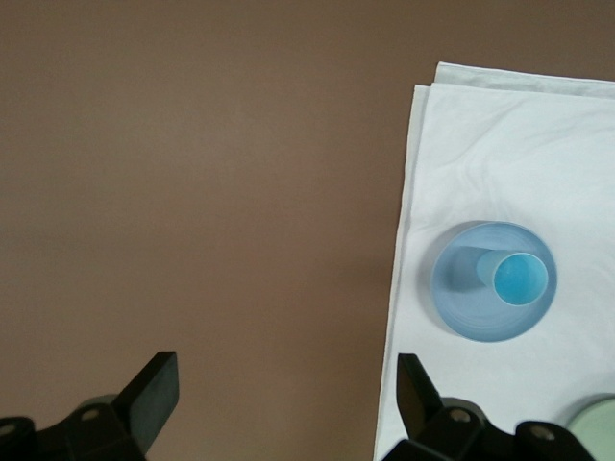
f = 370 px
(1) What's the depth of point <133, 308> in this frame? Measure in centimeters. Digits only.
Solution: 63.6
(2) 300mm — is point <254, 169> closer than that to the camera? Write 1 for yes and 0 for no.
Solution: 0
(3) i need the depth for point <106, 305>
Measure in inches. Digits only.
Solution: 25.1
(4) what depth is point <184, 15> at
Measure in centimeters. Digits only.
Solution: 56.5
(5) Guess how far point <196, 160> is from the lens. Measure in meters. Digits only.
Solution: 0.597
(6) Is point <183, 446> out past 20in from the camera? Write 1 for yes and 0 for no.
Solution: 1
